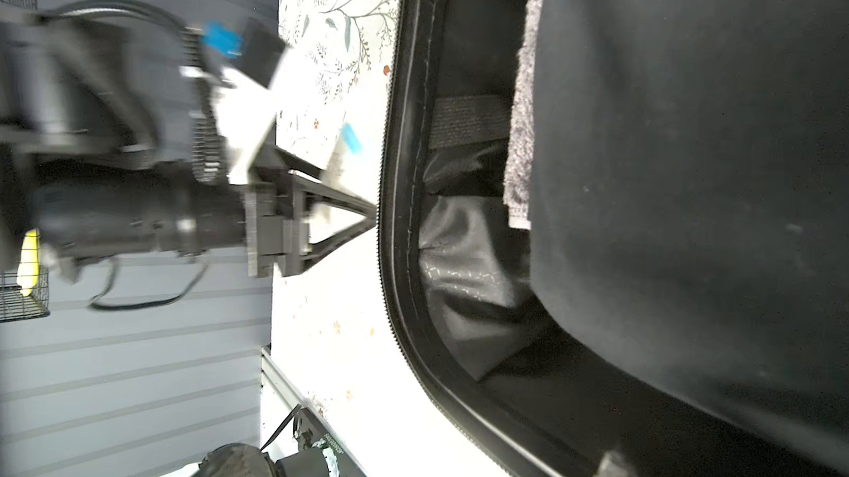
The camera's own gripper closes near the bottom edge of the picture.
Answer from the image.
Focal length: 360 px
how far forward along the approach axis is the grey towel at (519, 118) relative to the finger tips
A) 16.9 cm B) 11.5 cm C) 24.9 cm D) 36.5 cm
B)

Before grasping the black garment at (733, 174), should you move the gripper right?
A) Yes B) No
A)

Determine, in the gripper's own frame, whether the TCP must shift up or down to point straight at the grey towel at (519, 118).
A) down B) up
B)

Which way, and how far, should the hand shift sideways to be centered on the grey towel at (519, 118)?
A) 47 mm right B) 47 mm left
A)

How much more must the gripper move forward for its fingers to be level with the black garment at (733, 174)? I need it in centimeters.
1.8 cm

